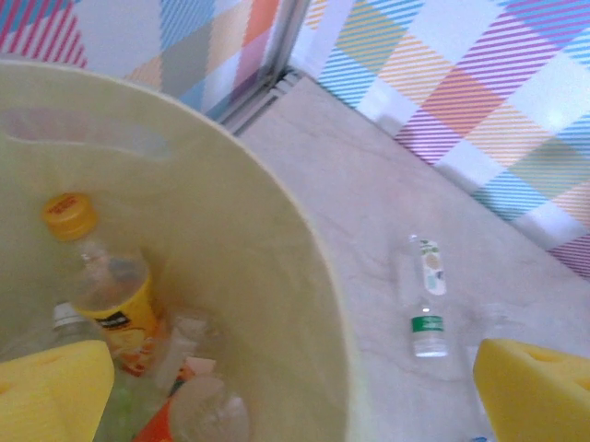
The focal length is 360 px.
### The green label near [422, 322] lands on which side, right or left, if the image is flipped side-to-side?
left

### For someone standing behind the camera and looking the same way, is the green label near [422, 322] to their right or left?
right

